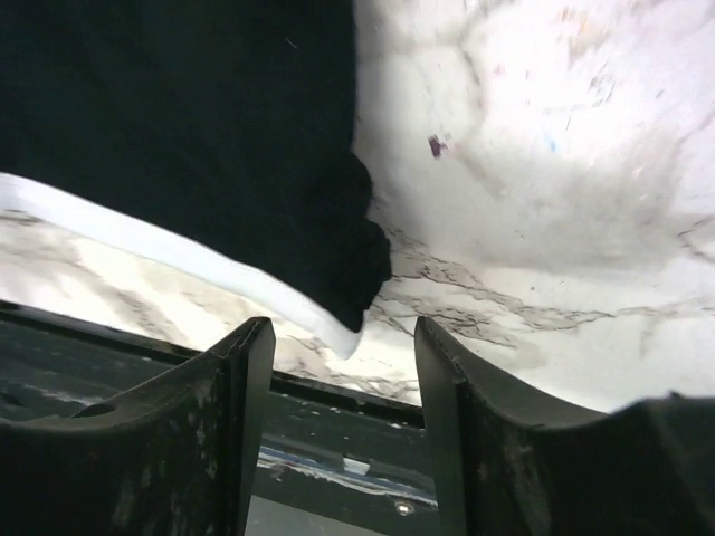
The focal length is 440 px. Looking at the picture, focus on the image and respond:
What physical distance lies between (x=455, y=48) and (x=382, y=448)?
8.49 inches

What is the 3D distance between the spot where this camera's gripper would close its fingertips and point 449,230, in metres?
0.06

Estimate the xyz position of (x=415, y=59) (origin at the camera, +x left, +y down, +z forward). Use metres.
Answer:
(-0.018, -0.069, 0.142)

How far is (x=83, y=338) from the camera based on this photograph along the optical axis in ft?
0.94

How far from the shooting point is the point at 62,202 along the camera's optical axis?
0.632 ft

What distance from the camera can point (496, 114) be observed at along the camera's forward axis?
144mm

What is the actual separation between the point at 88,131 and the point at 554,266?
0.19 meters

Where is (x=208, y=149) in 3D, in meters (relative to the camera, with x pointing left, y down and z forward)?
(0.057, -0.046, 0.164)

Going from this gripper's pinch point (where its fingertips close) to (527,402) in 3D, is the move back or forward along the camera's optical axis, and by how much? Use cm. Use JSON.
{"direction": "back", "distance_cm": 7.4}

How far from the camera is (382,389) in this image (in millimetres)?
233

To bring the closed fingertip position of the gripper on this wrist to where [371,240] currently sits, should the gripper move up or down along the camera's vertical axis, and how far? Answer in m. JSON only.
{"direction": "up", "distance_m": 0.031}

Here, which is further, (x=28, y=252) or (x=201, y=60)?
(x=28, y=252)

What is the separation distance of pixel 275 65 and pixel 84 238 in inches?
6.14

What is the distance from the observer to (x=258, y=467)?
0.993ft

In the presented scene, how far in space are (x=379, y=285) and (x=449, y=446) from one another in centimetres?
10.4

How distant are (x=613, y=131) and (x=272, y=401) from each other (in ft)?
0.73

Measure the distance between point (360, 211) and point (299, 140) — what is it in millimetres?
35

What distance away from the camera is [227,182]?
0.17 m

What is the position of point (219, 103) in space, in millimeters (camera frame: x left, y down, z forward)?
(49, -58, 152)

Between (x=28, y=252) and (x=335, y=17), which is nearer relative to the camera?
(x=335, y=17)

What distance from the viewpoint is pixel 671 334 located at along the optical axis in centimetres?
17.2

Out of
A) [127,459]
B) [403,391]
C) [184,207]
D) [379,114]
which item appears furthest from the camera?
[403,391]

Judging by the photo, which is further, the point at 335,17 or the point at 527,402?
the point at 335,17

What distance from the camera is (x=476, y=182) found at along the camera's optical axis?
0.521ft

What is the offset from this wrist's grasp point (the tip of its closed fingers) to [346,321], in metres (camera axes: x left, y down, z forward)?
(0.000, 0.001, 0.032)

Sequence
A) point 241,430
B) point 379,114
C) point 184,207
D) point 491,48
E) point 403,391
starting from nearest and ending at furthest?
1. point 241,430
2. point 491,48
3. point 379,114
4. point 184,207
5. point 403,391

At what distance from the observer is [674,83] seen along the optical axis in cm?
12.7
